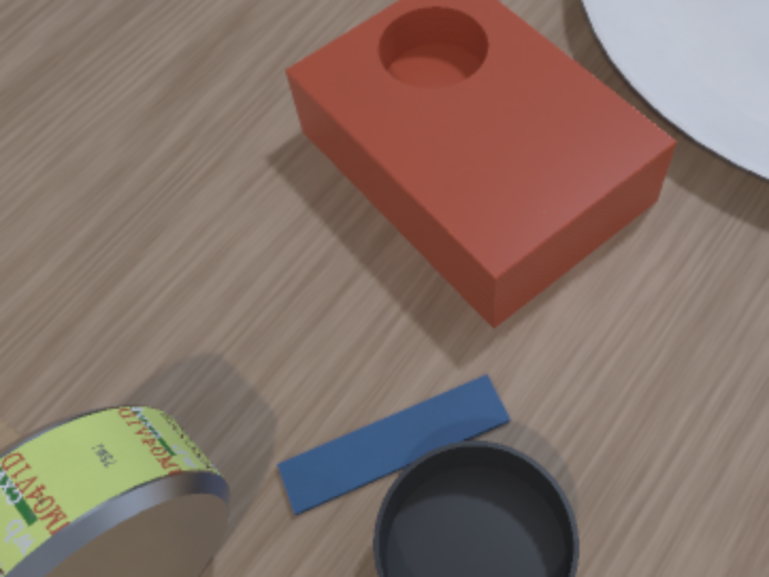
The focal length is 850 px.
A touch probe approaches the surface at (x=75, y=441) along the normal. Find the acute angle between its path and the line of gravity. 32 deg
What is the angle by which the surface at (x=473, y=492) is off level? 0 deg
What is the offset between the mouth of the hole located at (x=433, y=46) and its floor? 2.1 centimeters
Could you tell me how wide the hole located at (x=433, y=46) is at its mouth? 4.3 centimeters
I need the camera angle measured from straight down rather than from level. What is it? 29 deg
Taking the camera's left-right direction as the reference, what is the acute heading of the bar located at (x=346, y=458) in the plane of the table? 22 deg
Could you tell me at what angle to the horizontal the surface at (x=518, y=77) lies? 0 deg
